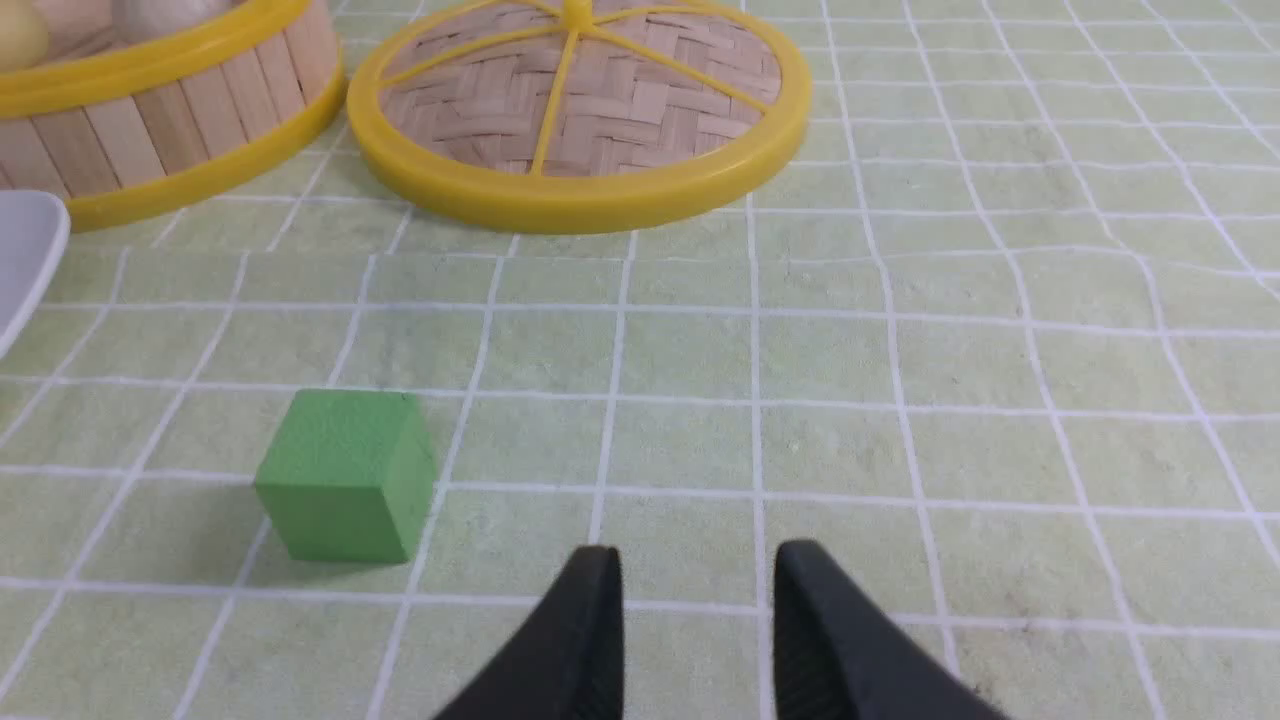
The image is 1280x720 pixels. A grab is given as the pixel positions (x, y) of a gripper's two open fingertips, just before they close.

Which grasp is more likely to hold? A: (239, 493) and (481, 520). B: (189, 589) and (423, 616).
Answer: A

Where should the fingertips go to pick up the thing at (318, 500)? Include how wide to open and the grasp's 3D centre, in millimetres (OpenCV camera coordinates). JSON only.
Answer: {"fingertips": [[201, 529], [507, 484]], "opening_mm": 84, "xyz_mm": [-86, 37, 258]}

